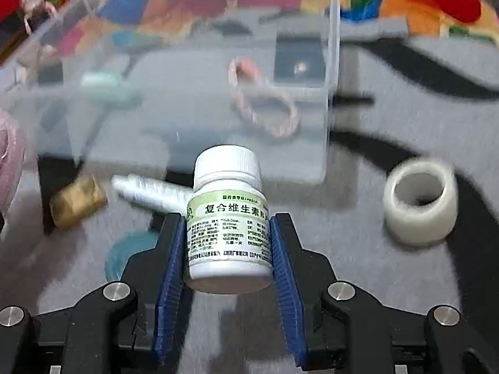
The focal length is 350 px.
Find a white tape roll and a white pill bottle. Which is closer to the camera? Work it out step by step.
White tape roll: at (419, 193), depth ~ 16.1 cm
White pill bottle: at (229, 257), depth ~ 9.8 cm
Depths: 9.8 < 16.1
Closer: white pill bottle
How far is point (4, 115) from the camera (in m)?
0.174
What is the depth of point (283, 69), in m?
0.276
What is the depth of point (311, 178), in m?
0.197
